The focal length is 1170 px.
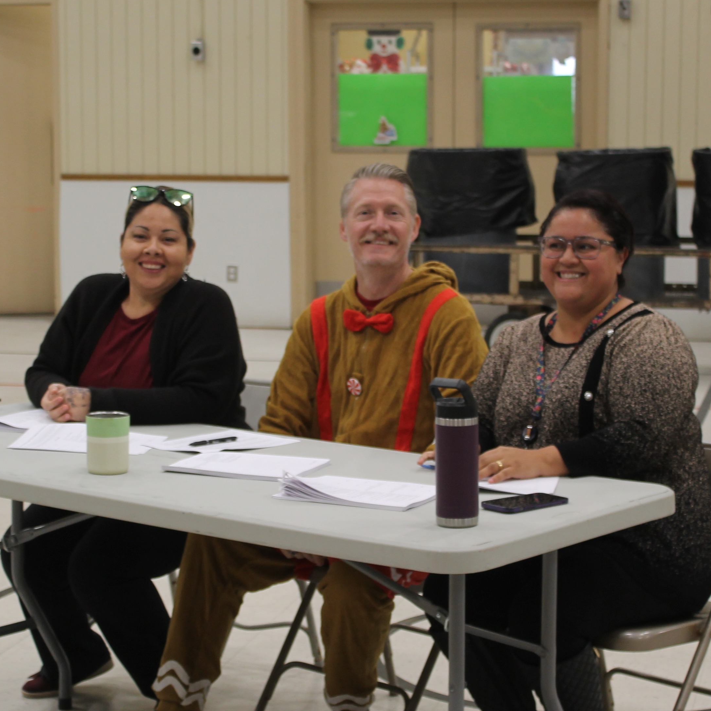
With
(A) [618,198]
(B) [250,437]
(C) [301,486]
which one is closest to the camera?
(C) [301,486]

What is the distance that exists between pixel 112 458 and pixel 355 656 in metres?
0.64

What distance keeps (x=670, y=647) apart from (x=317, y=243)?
25.4ft

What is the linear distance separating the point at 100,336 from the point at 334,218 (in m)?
7.39

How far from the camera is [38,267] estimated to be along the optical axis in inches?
447

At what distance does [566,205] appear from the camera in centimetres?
233

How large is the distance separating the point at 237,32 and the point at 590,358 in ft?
27.0

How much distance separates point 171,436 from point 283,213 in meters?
7.63

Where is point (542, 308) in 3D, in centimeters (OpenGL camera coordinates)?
(129, 32, -803)

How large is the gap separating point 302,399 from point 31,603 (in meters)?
0.75

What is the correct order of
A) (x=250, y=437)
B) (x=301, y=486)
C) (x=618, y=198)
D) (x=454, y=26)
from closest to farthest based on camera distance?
1. (x=301, y=486)
2. (x=250, y=437)
3. (x=618, y=198)
4. (x=454, y=26)

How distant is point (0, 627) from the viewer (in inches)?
107

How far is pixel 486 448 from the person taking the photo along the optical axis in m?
2.36

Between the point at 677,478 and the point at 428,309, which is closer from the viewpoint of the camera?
the point at 677,478

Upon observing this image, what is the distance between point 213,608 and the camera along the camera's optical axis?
2.35m

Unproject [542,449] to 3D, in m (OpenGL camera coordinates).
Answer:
(0.33, -0.17, -2.05)

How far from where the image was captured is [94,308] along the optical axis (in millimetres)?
2886

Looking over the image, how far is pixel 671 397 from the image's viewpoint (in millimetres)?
2100

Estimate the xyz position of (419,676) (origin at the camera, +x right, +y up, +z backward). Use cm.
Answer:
(15, -73, -265)

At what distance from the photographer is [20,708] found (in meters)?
2.68

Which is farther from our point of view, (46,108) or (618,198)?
(46,108)

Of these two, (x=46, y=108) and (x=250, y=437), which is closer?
(x=250, y=437)

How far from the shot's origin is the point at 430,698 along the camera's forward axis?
2704 millimetres
